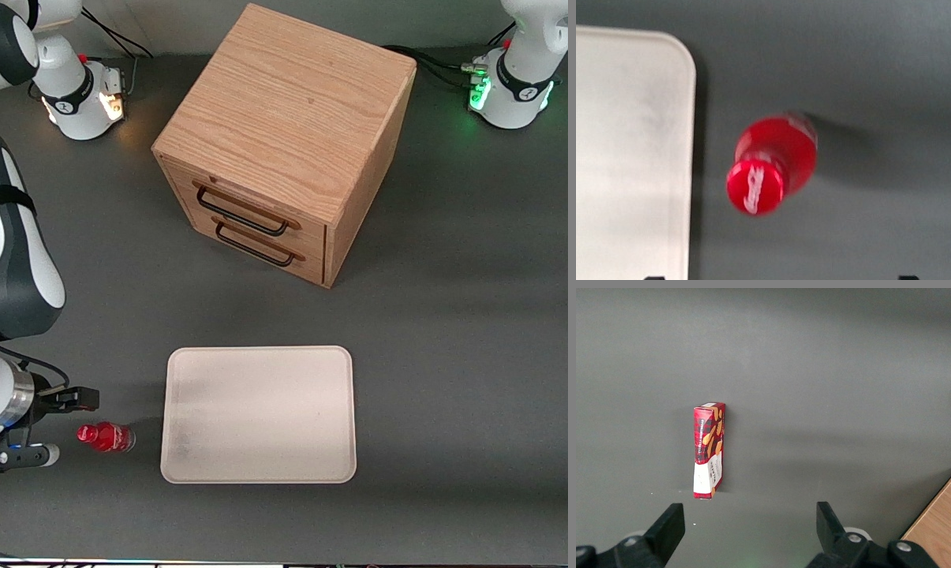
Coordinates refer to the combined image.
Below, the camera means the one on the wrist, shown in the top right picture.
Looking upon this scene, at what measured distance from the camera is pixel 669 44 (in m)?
0.350

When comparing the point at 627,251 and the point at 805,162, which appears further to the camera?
the point at 627,251

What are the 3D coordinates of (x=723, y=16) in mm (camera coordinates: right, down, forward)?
(-34, -106, 343)

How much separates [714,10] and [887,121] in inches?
7.02

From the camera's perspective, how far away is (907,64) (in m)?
0.330

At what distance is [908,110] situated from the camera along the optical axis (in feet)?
1.098

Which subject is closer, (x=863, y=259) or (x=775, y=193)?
(x=775, y=193)

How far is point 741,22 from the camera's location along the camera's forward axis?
0.342 meters

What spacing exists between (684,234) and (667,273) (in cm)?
4.3

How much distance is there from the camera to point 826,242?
35.9cm

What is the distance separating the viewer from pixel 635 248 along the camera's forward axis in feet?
1.247

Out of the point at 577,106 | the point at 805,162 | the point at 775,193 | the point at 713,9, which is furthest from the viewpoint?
the point at 577,106

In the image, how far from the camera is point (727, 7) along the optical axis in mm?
341

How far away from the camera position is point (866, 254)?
14.03 inches

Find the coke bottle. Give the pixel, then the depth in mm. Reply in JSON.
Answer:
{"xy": [771, 164], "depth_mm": 179}

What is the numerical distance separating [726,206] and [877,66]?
18.5 centimetres

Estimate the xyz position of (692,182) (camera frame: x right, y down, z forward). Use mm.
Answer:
(-64, 39, 366)
